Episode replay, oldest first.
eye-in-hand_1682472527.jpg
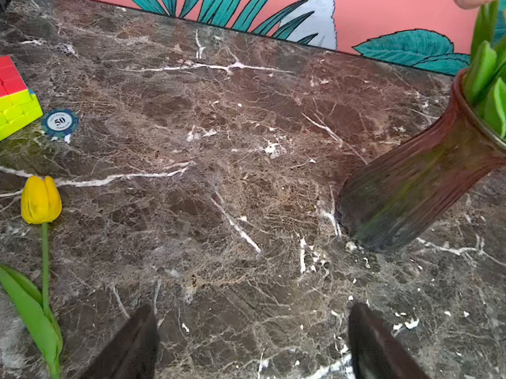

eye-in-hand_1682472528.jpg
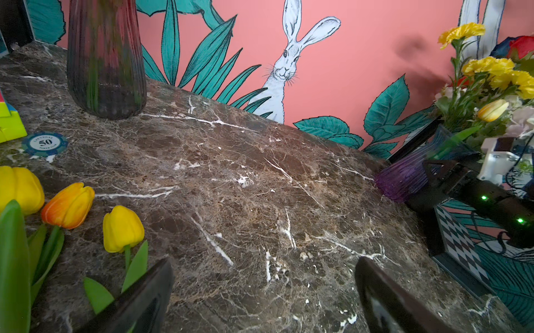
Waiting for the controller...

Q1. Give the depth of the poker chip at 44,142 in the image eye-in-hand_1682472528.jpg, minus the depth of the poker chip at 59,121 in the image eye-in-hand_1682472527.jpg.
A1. -13.7 cm

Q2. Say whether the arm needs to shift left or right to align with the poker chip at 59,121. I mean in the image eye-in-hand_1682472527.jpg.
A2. left

